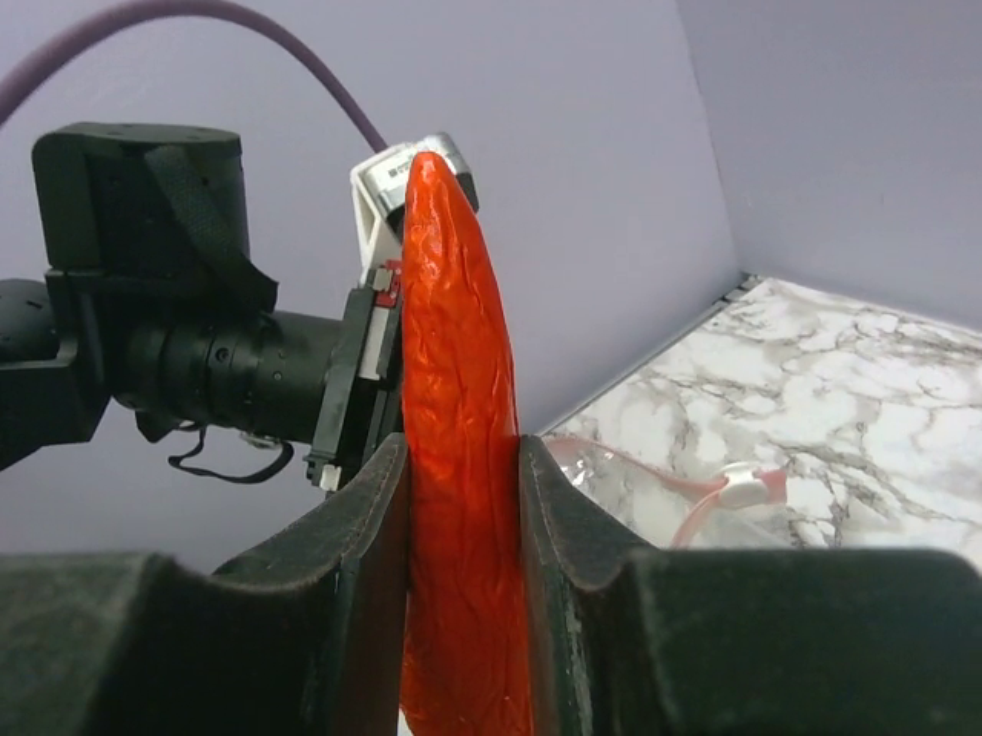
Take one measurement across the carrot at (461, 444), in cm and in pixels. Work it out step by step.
Actual size ≈ 2.4 cm
Edge pixels: (408, 447), (517, 442)
Size in pixels = √((517 − 408)² + (447 − 442)²) = 109 px
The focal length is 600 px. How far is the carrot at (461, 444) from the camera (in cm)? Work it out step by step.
Distance = focal length × actual size ÷ size in pixels = 600 × 2.4 ÷ 109 = 13.2 cm
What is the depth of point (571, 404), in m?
0.794
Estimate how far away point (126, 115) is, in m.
0.486
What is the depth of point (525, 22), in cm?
60.2
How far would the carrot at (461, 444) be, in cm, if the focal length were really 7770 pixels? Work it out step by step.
Distance = focal length × actual size ÷ size in pixels = 7770 × 2.4 ÷ 109 = 171.1 cm
